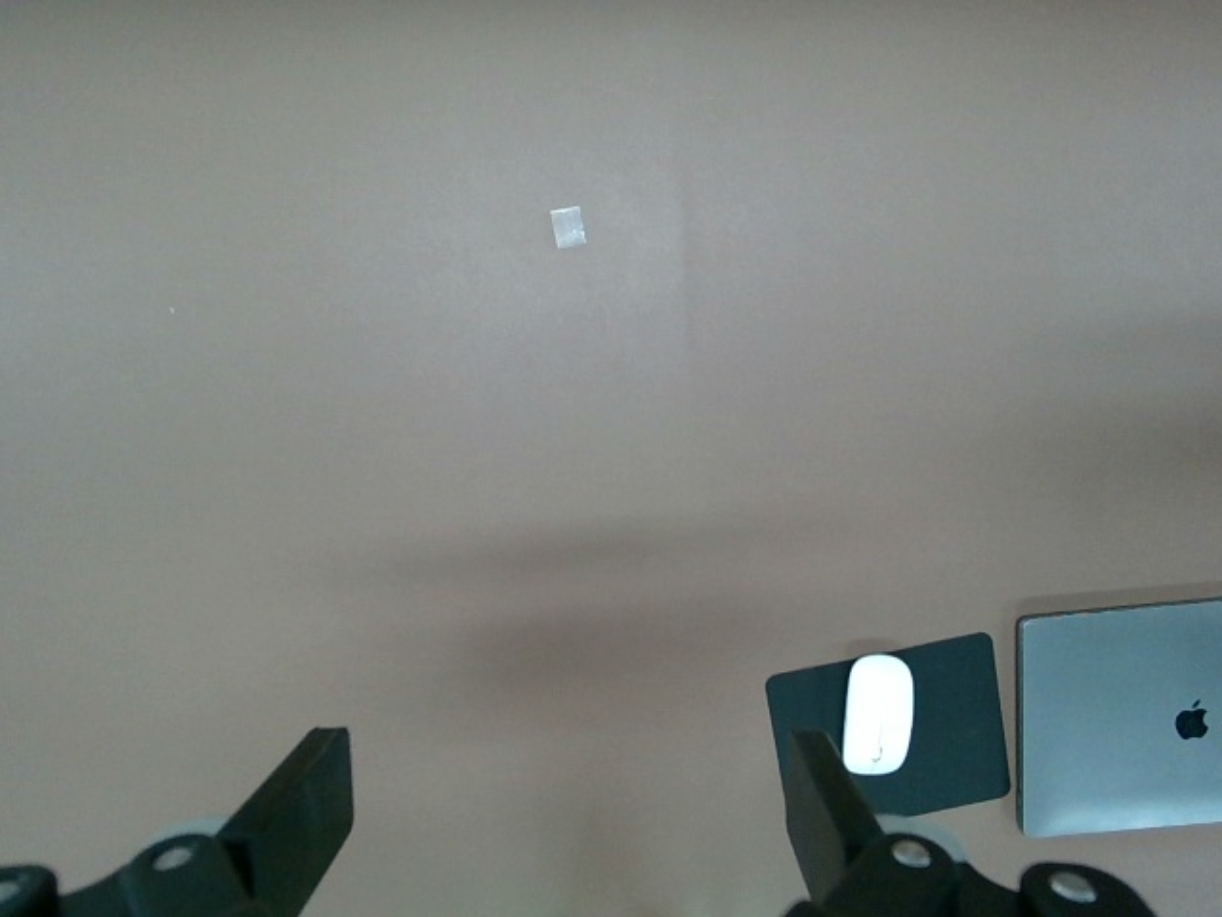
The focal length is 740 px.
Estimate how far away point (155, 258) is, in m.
0.590
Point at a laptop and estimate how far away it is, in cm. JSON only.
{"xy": [1127, 717], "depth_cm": 66.6}
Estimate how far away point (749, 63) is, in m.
0.578
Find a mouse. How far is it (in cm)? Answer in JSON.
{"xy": [877, 713], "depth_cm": 64.7}
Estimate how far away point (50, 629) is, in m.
0.634
